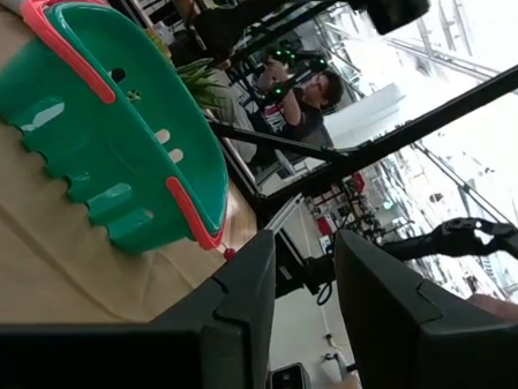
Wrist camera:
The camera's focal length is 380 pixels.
Does the basket at x=91, y=94 surpass 12 inches in width? Write 1 for yes and 0 for no.
0
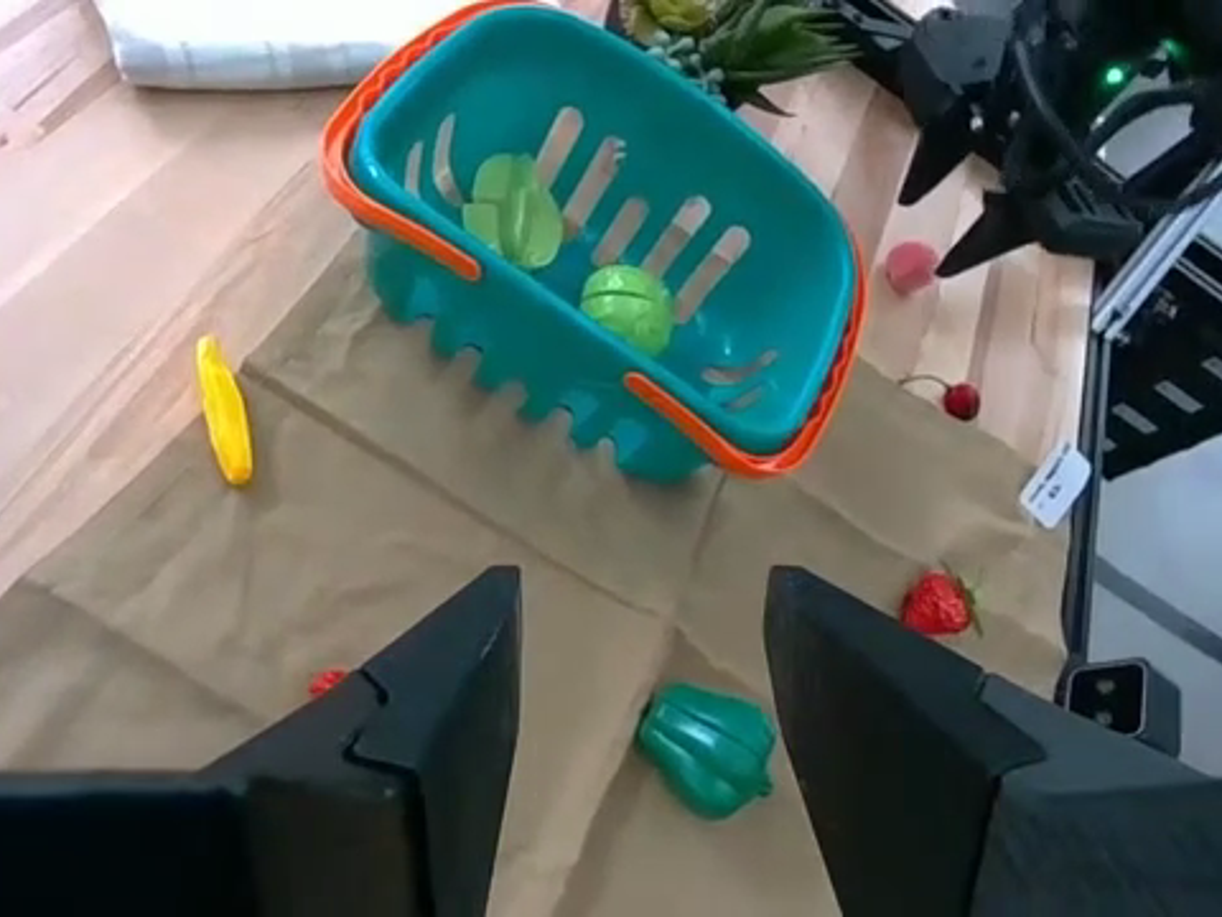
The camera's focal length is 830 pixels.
Does the green toy pepper at x=706, y=737 surpass 3 inches in width? Write 1 for yes and 0 for no.
0
